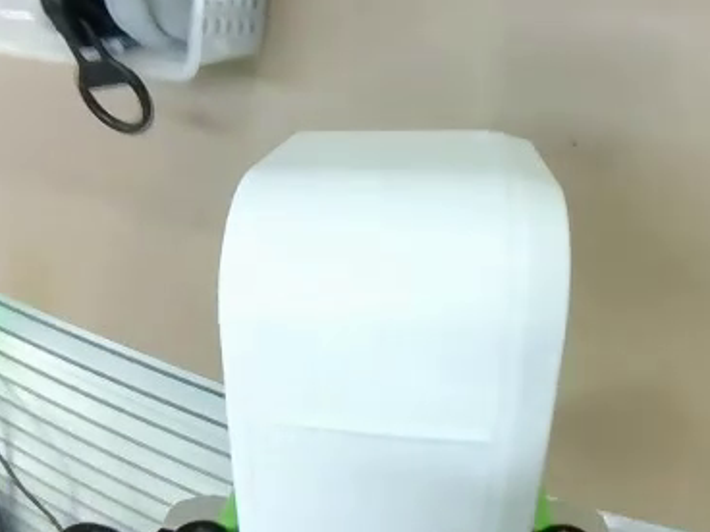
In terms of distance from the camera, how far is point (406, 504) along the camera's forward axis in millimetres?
94

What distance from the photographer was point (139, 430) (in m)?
0.637

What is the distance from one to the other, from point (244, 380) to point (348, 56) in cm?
25.2

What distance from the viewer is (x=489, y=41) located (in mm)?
293

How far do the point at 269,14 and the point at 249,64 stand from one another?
0.027 m

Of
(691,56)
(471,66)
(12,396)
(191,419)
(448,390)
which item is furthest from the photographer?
(12,396)

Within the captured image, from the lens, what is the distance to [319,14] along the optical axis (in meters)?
0.315

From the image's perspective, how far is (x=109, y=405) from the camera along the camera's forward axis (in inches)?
25.31

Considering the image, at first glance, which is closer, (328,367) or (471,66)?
(328,367)

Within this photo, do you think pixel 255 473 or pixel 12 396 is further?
pixel 12 396

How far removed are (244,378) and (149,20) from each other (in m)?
0.215

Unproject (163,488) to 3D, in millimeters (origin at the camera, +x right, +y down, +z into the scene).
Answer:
(-190, 222, 651)

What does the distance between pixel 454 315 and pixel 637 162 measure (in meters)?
0.235

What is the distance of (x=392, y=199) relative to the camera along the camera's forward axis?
8.8 cm

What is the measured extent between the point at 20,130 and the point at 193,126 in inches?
5.33

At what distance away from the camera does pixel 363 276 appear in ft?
0.281

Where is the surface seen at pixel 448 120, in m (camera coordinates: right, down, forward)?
(0.043, -0.066, 0.310)

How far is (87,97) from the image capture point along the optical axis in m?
0.289

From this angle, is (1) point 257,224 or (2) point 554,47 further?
(2) point 554,47

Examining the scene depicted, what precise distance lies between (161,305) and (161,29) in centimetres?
18.2

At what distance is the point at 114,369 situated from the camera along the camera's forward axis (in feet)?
2.055

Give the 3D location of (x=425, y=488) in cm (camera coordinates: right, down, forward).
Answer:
(1.0, 3.1, 9.2)

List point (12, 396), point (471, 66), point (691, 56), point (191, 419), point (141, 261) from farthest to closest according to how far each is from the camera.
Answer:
point (12, 396), point (191, 419), point (141, 261), point (471, 66), point (691, 56)
